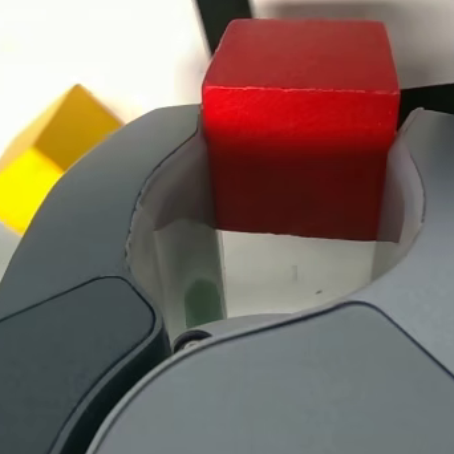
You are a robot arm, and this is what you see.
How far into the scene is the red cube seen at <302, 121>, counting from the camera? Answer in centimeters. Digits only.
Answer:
10.4
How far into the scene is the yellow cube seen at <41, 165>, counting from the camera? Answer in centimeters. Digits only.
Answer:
16.4
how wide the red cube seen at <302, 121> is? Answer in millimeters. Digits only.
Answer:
39
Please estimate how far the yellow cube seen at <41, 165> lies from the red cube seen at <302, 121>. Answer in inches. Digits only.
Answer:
3.7
